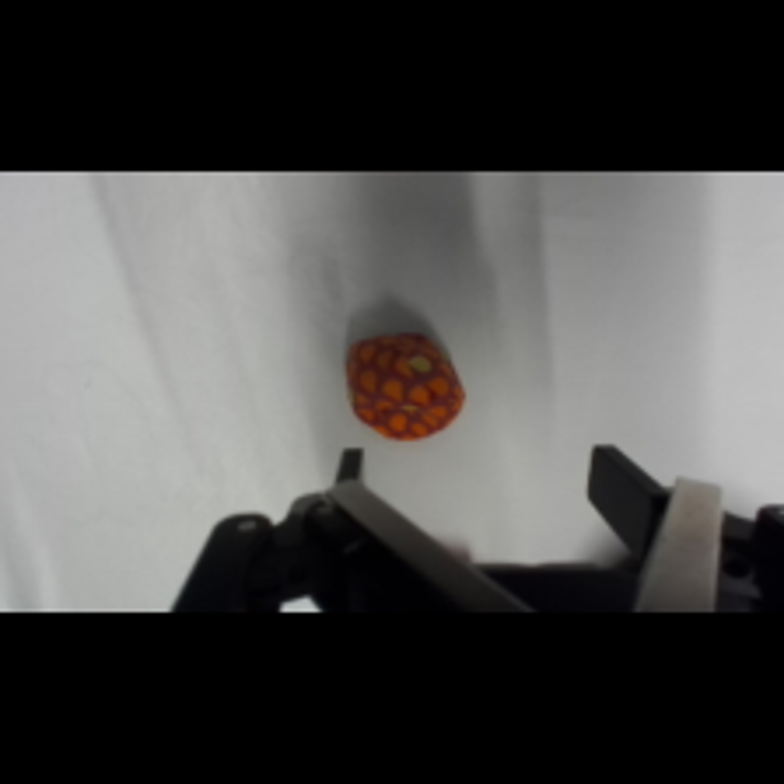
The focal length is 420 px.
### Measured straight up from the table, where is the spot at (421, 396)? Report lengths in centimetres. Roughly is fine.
6 cm.

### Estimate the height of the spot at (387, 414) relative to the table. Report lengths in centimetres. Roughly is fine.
4 cm.

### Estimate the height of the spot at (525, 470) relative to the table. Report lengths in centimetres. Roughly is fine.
0 cm.

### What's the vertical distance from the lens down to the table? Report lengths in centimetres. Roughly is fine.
27 cm.

